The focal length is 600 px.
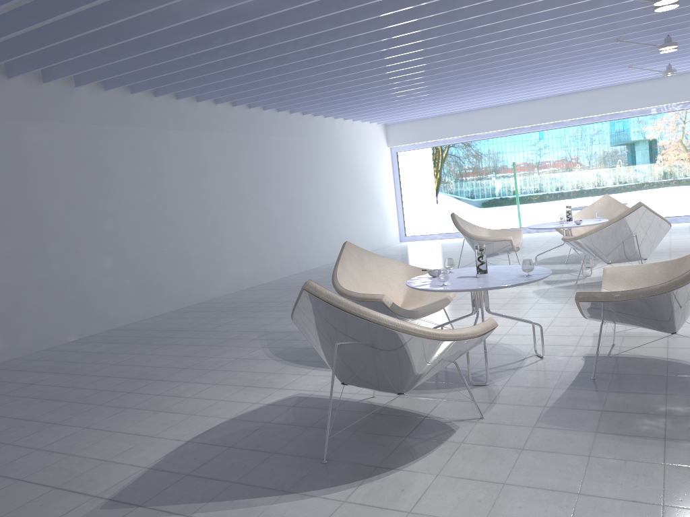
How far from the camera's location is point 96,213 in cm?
608

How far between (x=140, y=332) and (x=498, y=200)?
940 centimetres

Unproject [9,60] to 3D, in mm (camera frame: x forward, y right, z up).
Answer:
(4762, -2671, 1581)

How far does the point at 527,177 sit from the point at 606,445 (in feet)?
36.8

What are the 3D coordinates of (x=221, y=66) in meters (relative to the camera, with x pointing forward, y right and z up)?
(5.91, -1.22, 1.90)

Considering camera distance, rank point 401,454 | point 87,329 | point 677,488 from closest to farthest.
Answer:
point 677,488 < point 401,454 < point 87,329

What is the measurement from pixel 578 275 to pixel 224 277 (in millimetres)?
4294

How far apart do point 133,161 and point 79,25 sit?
2.34m

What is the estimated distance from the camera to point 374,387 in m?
2.61

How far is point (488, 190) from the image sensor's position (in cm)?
1330

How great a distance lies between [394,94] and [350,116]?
2041 millimetres

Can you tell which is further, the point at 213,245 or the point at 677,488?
the point at 213,245

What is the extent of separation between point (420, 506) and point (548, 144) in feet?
38.4

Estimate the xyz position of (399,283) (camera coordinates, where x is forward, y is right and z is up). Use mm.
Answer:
(4330, 393, -183)

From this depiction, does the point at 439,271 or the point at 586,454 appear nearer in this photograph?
the point at 586,454

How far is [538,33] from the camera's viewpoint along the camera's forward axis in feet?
20.0

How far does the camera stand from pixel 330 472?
7.77 feet

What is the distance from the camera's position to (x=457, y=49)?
6171 millimetres

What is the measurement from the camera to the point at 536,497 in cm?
201

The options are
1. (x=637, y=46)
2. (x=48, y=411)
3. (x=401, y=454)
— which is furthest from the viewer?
(x=637, y=46)

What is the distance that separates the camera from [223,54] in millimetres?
5447

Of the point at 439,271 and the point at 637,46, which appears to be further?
the point at 637,46

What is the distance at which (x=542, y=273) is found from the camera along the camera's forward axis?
3.29m
